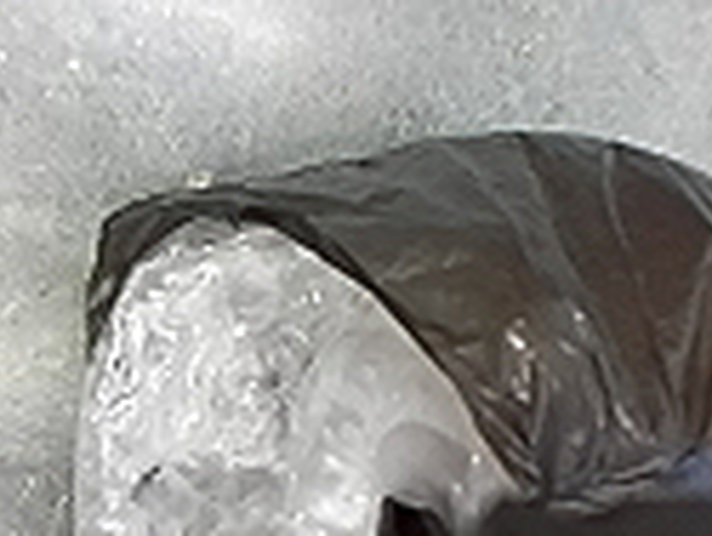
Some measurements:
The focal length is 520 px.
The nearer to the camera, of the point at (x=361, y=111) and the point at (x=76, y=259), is the point at (x=76, y=259).
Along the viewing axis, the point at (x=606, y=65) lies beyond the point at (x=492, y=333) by 280 mm.
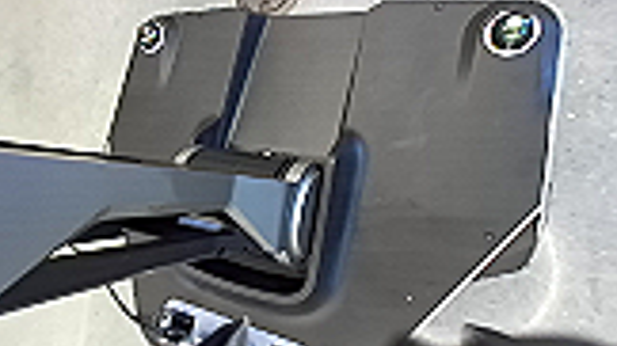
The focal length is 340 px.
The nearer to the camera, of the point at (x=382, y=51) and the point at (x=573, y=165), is the point at (x=382, y=51).
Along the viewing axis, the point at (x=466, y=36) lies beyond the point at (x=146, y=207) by 197 mm.
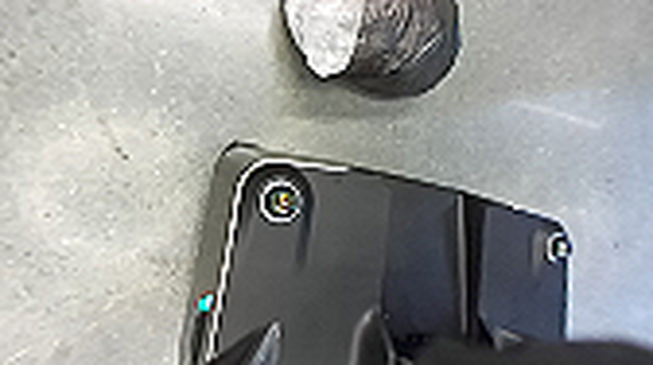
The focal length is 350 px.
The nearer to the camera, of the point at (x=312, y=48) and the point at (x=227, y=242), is the point at (x=227, y=242).
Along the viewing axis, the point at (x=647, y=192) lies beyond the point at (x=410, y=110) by 443 mm.
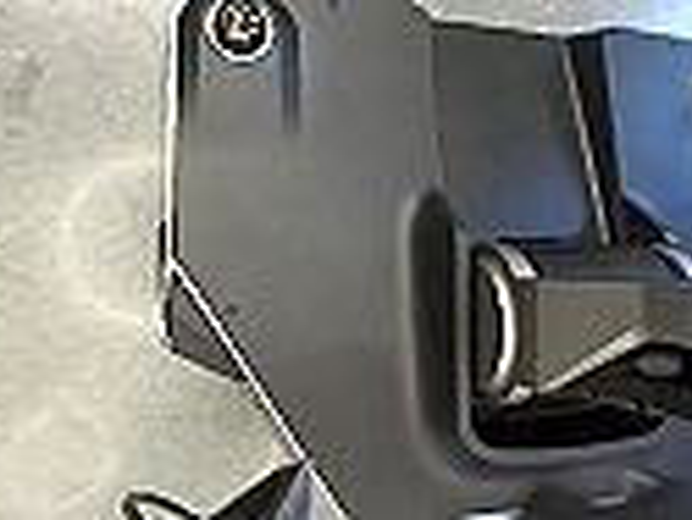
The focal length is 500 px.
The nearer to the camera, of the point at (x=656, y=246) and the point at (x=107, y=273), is the point at (x=656, y=246).
